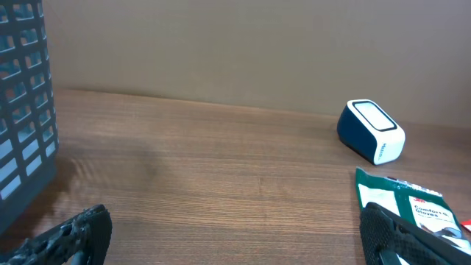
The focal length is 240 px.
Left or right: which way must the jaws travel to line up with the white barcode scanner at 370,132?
It's right for the white barcode scanner at 370,132.
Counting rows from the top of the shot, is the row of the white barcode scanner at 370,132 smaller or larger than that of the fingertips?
The row number is smaller for the white barcode scanner at 370,132.
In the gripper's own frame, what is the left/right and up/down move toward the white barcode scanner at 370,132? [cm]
You'd move 25.2 centimeters to the right and 12.4 centimeters down.
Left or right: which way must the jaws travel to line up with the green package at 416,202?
It's right for the green package at 416,202.
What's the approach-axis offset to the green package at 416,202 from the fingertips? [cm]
20.5 centimeters along the approach axis.
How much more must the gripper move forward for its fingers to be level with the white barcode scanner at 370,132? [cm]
The white barcode scanner at 370,132: 33.2 centimeters.
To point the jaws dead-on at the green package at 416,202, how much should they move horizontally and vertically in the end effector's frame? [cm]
The in-plane displacement from the gripper axis to the green package at 416,202 amounts to 27.2 centimeters to the right and 18.0 centimeters down.
